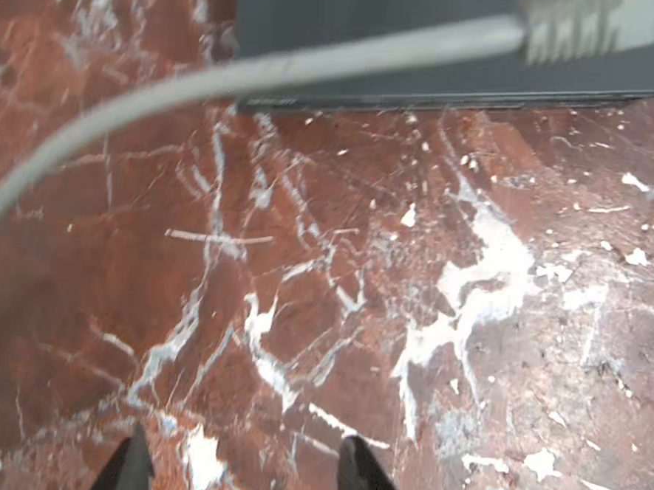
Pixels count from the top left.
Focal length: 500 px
Q: Does pixel <358, 267> sit beyond the 42 cm mark from the camera?
A: no
Q: How far are pixel <9, 153> and pixel <12, 215> from each other (centimeters)?
A: The distance is about 2.5 cm.
Q: Estimate the camera's range to pixel <12, 215>. Measure in centimeters.
A: Around 19.0 cm.
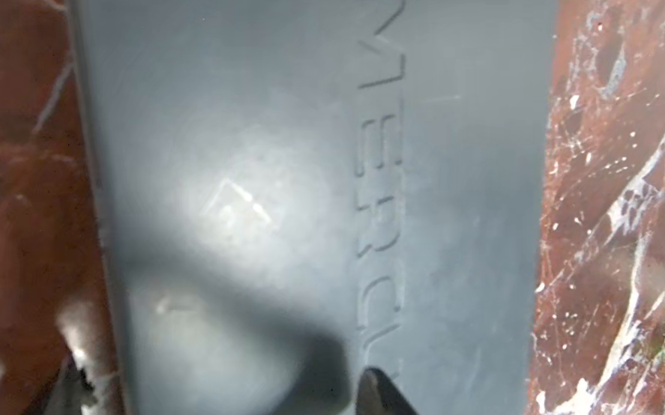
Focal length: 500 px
Q: Does pixel <15, 165> sit beyond the 3 cm mark from the camera?
A: yes
Q: How far are pixel <269, 244> and pixel <15, 165> from each other (centimeters)?
A: The distance is about 4.4 cm.
Q: Estimate the camera's range to pixel <242, 287>. Measure in centimeters.
A: Around 8.3 cm.
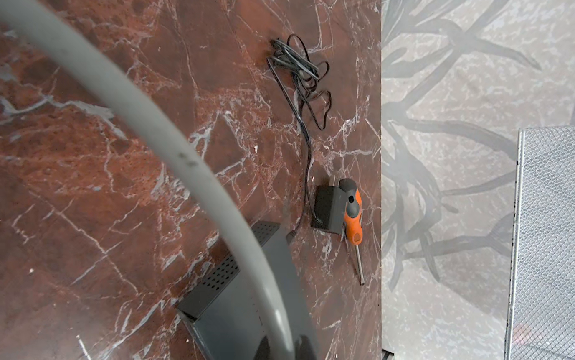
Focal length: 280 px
Q: Does pixel <555, 42> sit beyond the 30 cm mark from the camera?
A: yes
Q: How far are pixel <16, 194> and pixel <45, 331> from each other (centimeters)?
A: The distance is about 6.4 cm.
Q: Estimate the camera's range to pixel <324, 130>. Measure in centimeters.
A: Around 35.2 cm.
